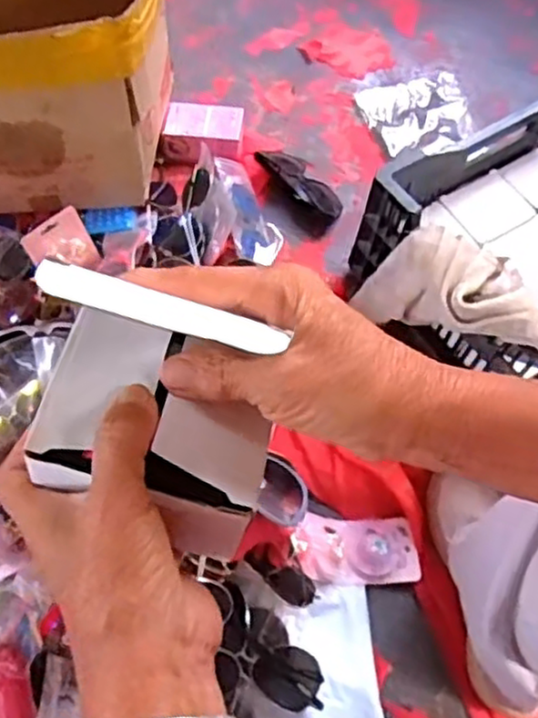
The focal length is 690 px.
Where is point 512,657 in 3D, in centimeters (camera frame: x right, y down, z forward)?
(19.9, 24.3, 60.8)

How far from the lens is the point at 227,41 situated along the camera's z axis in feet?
3.472

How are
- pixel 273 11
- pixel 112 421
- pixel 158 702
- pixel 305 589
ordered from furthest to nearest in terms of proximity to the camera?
1. pixel 273 11
2. pixel 305 589
3. pixel 112 421
4. pixel 158 702

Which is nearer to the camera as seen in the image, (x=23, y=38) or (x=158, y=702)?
(x=158, y=702)

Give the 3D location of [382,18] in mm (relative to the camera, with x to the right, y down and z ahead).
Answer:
(185, -552, 1101)

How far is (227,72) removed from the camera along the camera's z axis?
104.6cm

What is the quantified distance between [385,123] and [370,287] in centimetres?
30.8

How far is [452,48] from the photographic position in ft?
3.550

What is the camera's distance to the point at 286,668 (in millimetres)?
618

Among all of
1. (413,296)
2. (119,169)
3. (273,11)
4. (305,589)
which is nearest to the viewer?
(305,589)

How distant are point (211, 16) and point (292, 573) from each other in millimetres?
863

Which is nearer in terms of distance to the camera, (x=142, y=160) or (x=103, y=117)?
(x=103, y=117)

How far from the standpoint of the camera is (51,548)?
271 mm

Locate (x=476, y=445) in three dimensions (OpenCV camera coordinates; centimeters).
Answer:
(7.8, 3.2, 27.2)

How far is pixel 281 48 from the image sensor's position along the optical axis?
41.69 inches

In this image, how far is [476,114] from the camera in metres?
1.002

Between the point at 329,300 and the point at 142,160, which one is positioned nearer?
the point at 329,300

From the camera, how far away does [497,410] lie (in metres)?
0.268

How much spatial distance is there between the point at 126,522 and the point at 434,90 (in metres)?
0.946

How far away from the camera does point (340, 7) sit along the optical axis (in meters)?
1.105

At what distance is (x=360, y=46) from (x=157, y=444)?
38.03 inches

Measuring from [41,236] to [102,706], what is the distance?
63.6cm

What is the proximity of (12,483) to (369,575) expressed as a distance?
1.645ft
